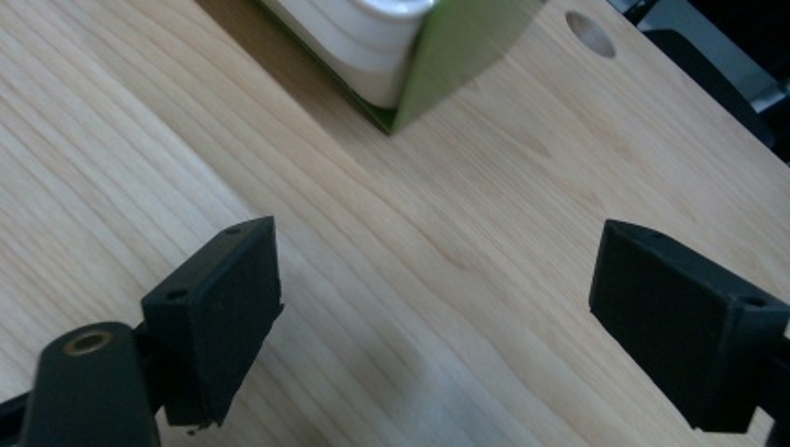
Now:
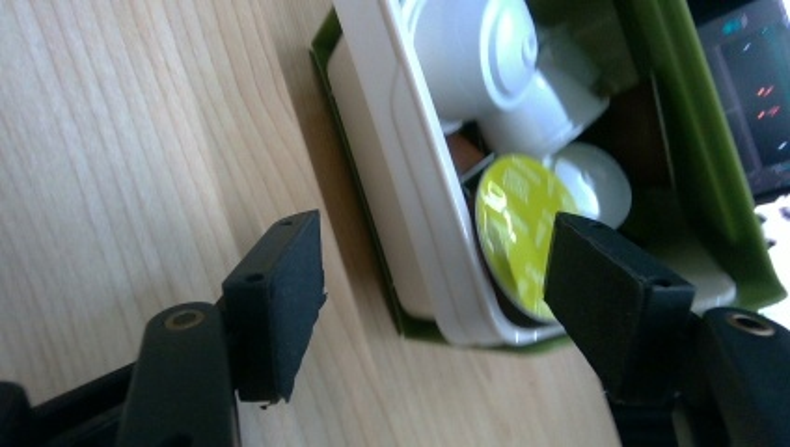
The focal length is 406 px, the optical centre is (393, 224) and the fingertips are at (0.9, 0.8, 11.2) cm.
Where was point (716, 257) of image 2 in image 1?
out of view
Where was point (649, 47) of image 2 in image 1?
out of view
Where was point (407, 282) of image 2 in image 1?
[355, 77]
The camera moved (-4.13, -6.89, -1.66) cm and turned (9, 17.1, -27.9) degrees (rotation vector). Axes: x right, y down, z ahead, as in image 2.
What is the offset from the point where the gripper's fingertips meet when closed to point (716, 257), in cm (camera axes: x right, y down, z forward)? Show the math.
Match in image 1: out of view, so can't triangulate
Depth by eye ~ 12.1 cm
Right of the camera ~ 9.8 cm
Down from the camera ~ 1.0 cm
From the fingertips = (right, down, depth) - fingertips = (9.8, 1.0, 12.1) - (0.9, 0.8, 11.2) = (8.9, 0.2, 0.9) cm
Is that point where the fingertips would close? no
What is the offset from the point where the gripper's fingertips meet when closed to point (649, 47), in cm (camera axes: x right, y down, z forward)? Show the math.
Match in image 1: out of view, so can't triangulate
Depth by eye ~ 12.6 cm
Right of the camera = (x - centre x) * depth / focal length = (649 - 393) * 12.6 / 406 = 7.9 cm
Down from the camera = (y - centre y) * depth / focal length = (47 - 224) * 12.6 / 406 = -5.5 cm
From the fingertips = (right, down, depth) - fingertips = (7.9, -5.5, 12.6) - (0.9, 0.8, 11.2) = (7.0, -6.3, 1.4) cm
Is that point where the fingertips would close? no
